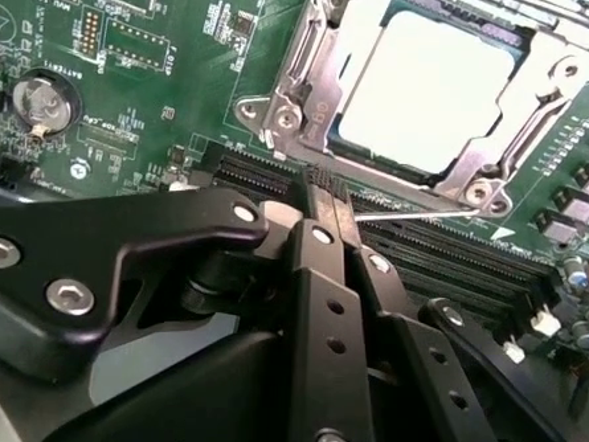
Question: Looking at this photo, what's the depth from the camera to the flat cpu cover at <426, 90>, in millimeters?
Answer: approximately 157 millimeters

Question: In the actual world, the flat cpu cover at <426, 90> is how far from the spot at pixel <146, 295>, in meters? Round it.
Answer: approximately 0.10 meters

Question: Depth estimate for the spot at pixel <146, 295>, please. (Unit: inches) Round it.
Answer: approximately 4 inches

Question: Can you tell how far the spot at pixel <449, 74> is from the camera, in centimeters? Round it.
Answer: approximately 15 centimeters

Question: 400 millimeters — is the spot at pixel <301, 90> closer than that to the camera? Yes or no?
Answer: yes

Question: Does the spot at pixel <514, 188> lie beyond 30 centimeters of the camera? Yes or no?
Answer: no

